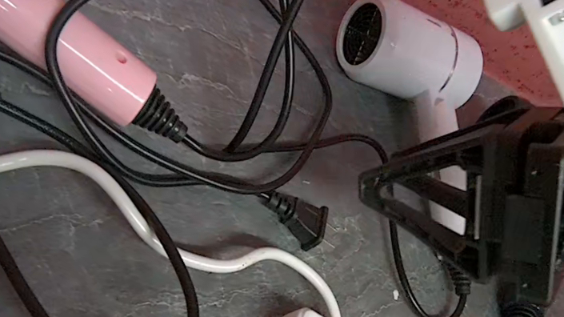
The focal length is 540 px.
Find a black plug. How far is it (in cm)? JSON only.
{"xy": [297, 212], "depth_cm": 33.3}
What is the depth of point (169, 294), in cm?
27.1
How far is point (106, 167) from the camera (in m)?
0.268
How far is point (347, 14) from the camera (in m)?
0.442
